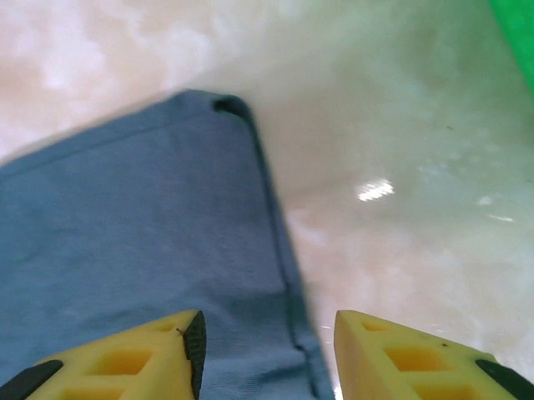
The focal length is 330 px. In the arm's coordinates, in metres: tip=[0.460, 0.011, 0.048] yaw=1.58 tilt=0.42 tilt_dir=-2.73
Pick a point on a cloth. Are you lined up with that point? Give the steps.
Cloth: pixel (142, 220)
Going straight down, the gripper lands at: (284, 287)
Gap right in the picture ≈ -0.058 m
Gap up in the picture ≈ 0.027 m
Picture right, in the arm's axes = (cos(yaw), sin(yaw)) = (cos(1.58), sin(1.58)) = (-0.009, 1.000)
Picture up, in the arm's axes = (-sin(yaw), cos(yaw)) = (-1.000, -0.009)
Move = gap right · picture right + gap up · picture up = -0.058 · (-0.009, 1.000) + 0.027 · (-1.000, -0.009) = (-0.026, -0.058) m
New position = tip + move = (0.460, 0.011) + (-0.026, -0.058) = (0.434, -0.047) m
Length of the move = √((-0.026)² + (-0.058)²) = 0.064 m
Lined up (within 0.02 m)? 0.064 ≥ 0.02, so no
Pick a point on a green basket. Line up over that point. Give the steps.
Green basket: pixel (514, 14)
Going straight down, the gripper lands at: (284, 287)
Gap right in the picture ≈ 0.073 m
Gap up in the picture ≈ 0.092 m
Picture right, in the arm's axes = (cos(yaw), sin(yaw)) = (cos(1.58), sin(1.58)) = (-0.009, 1.000)
Picture up, in the arm's axes = (-sin(yaw), cos(yaw)) = (-1.000, -0.009)
Move = gap right · picture right + gap up · picture up = 0.073 · (-0.009, 1.000) + 0.092 · (-1.000, -0.009) = (-0.093, 0.072) m
New position = tip + move = (0.460, 0.011) + (-0.093, 0.072) = (0.367, 0.083) m
Length of the move = √((-0.093)² + 0.072²) = 0.118 m
Lined up before moving (within 0.02 m)? 0.118 ≥ 0.02, so no
